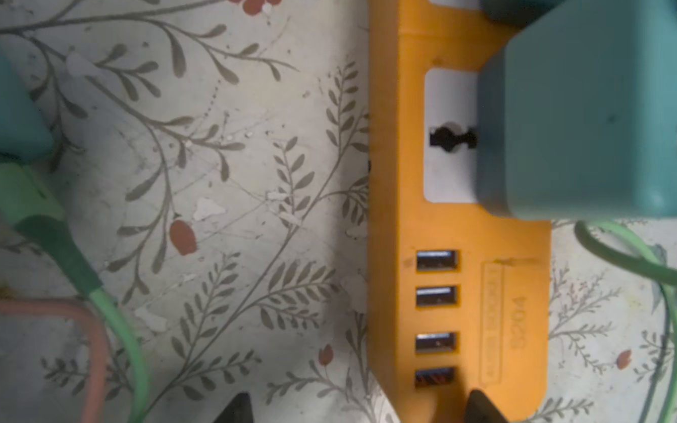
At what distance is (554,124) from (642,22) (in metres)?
0.019

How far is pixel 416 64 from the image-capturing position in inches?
3.51

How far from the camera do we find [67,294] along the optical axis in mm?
106

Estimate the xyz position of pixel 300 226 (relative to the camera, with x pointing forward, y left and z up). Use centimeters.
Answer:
(11.6, 1.3, -0.5)

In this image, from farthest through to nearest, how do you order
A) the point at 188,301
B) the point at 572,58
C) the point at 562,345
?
1. the point at 562,345
2. the point at 188,301
3. the point at 572,58

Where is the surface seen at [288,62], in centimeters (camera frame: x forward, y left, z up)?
(11.4, 1.6, 4.6)

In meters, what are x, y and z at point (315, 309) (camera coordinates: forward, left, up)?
(0.117, 0.008, -0.032)

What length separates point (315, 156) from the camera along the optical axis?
116mm

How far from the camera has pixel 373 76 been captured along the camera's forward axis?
0.366 ft

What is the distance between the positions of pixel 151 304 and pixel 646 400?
0.204 meters

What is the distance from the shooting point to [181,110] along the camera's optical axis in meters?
0.109

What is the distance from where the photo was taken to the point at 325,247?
0.117 m

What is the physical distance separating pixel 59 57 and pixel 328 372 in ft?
0.404

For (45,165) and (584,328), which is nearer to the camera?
(45,165)

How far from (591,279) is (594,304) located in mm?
10

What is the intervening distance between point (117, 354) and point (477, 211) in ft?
0.379

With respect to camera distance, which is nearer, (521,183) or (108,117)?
(521,183)

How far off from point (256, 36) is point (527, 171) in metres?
0.090

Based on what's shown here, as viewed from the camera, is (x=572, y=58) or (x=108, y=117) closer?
(x=572, y=58)

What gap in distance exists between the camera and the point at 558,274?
13.2 cm

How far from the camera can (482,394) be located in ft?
0.288

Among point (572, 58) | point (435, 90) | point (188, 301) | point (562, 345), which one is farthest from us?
point (562, 345)

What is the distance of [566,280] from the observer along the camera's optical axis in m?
0.133
